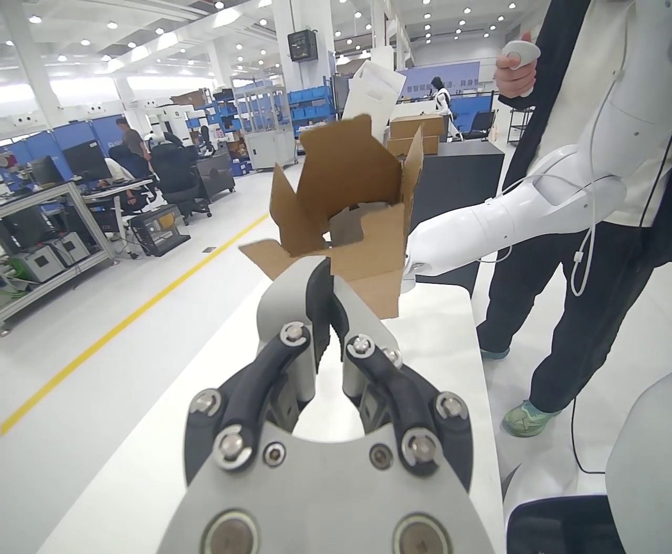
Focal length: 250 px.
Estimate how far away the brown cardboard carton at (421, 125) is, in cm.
97.2
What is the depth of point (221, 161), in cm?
433.8
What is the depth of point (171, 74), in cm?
573.3
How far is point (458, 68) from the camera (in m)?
5.369
